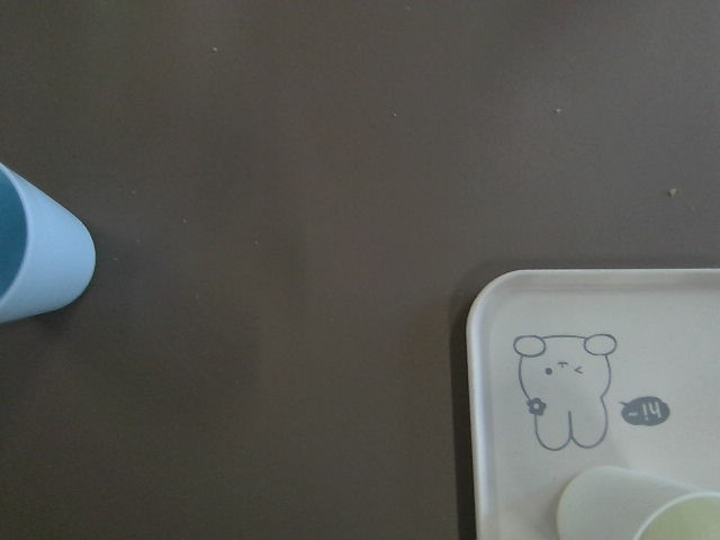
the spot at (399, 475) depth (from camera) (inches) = 11.2
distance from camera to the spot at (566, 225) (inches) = 12.0
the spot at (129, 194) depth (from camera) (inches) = 11.4
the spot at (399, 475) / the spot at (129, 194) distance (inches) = 8.4
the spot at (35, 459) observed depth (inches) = 10.7
